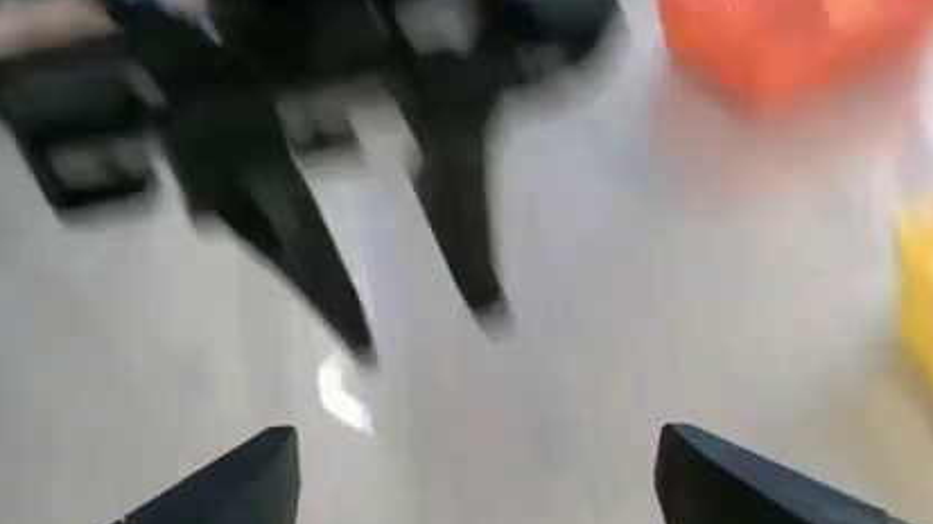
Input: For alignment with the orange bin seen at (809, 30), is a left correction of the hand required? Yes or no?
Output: no
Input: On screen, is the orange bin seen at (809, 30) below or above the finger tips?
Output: above
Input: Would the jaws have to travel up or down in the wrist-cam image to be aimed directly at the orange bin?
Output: up
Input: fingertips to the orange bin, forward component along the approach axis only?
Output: around 31.4 centimeters
